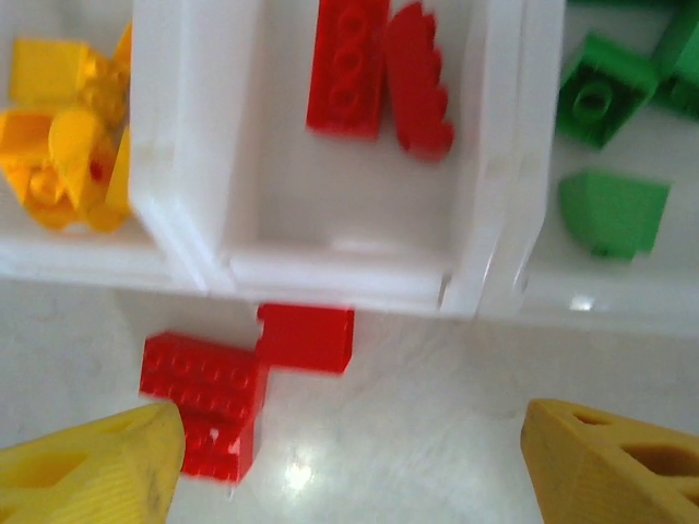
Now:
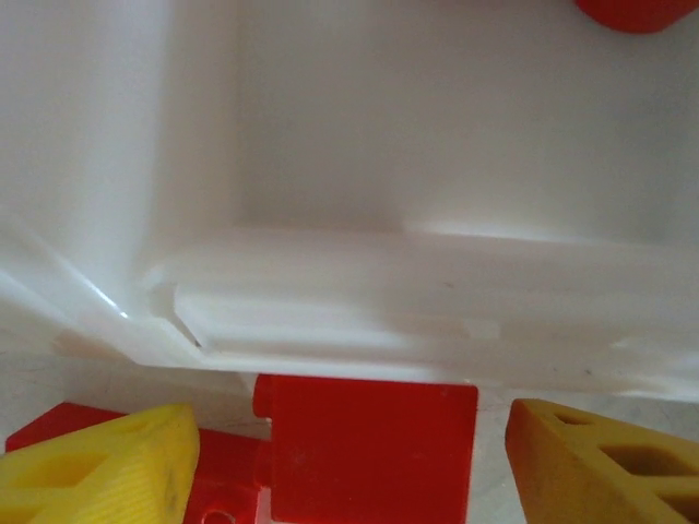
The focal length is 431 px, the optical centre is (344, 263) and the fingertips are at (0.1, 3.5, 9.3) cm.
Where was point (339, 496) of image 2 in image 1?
[291, 358]
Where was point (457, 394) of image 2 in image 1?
[341, 314]
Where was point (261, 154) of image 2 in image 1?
[268, 209]
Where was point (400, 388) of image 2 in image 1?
[321, 310]
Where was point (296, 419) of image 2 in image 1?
[273, 322]
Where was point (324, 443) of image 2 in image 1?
[285, 334]
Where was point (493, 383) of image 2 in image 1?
[362, 308]
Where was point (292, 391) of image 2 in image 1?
[272, 309]
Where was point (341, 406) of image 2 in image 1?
[292, 317]
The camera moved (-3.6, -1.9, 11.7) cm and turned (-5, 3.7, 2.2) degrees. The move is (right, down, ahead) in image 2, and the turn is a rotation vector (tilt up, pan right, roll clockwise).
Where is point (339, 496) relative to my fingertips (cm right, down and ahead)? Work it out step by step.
Same point in image 1: (291, 358)
Lens distortion: small
Without the rotation = (291, 358) rotated by (5, -3.7, -2.2) degrees = (266, 322)
Shift in y = 322 − 496 = -174 px
Pixels from centre = 322 − 263 = 59 px
Depth = (focal length × move down − pixels from centre × move ahead) / shift = (431 × (-1.9) − 59 × 11.7) / (-174) = (-818.9 − 690.3) / (-174) = -1509.2 / (-174) = 8.7 cm
Right of the camera = (x − centre x) × depth / focal length = (339 − 344) × 8.7 / 431 = -0.1 cm
Down from the camera = (y − centre y) × depth / focal length = (496 − 263) × 8.7 / 431 = 4.7 cm
Offset = (right, down, depth) − fingertips = (-0.1, 4.7, 8.7) − (0.1, 3.5, 9.3) = (-0.2, 1.2, -0.6) cm
Between the fingers? yes
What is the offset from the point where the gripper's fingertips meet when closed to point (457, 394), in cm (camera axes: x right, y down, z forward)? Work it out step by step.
Same point in image 1: (341, 314)
Lens distortion: small
Without the rotation = (341, 314) rotated by (5, -3.7, -2.2) degrees = (314, 277)
Shift in x = 314 − 457 = -143 px
Pixels from centre = 314 − 344 = -30 px
Depth = (focal length × move right − pixels from centre × move ahead) / shift = (431 × (-3.6) − (-30) × 11.7) / (-143) = (-1551.6 − (-351)) / (-143) = -1200.6 / (-143) = 8.4 cm
Right of the camera = (x − centre x) × depth / focal length = (457 − 344) × 8.4 / 431 = 2.2 cm
Down from the camera = (y − centre y) × depth / focal length = (394 − 263) × 8.4 / 431 = 2.6 cm
Offset = (right, down, depth) − fingertips = (2.2, 2.6, 8.4) − (0.1, 3.5, 9.3) = (2.1, -0.9, -0.9) cm
Between the fingers? maybe
